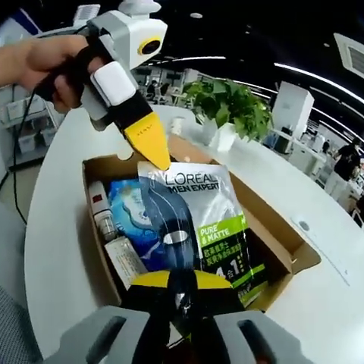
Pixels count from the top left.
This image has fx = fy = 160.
How far from the camera would you say the potted plant at pixel x=232, y=105 is?
Options: 51.0 centimeters | 243.8 centimeters | 532.7 centimeters | 111.6 centimeters
51.0 centimeters
Work out how far the blue EDI wet-wipe pack at pixel x=125, y=208 is from the camera's viewpoint.
Options: 23.8 centimeters | 49.7 centimeters
23.8 centimeters
What's the camera's distance to the surface at x=63, y=116?
Options: 81.5 centimeters | 48.6 centimeters
81.5 centimeters
Tell me the distance from the camera to the surface at x=178, y=251.
Options: 11.5 centimeters | 8.1 centimeters
11.5 centimeters
